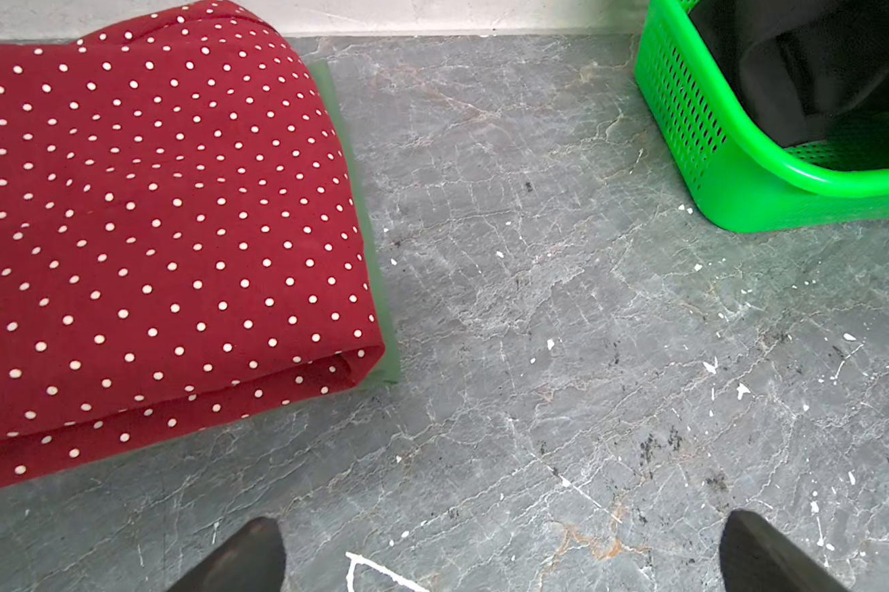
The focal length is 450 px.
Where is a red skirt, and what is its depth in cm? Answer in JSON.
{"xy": [101, 220], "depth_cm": 20.2}
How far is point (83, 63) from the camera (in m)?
0.232
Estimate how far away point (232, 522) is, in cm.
22.0
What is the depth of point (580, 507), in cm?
24.9
